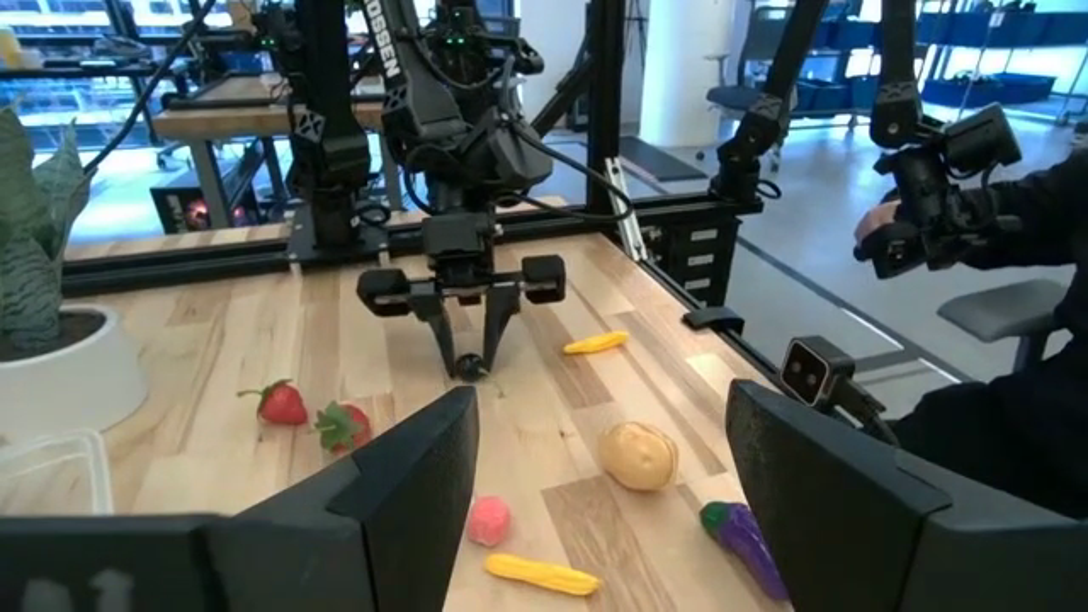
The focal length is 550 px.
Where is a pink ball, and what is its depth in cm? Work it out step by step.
Position in the image: (488, 515)
Opposite edges: (488, 497), (488, 546)
Span in the image = 546 - 497 = 49 px
True span ≈ 2.9 cm
Depth = focal length · true span / span in the image = 550 · 2.9 / 49 = 32.6 cm
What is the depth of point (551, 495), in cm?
37.4
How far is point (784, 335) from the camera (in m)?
2.22
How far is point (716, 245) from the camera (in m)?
0.88
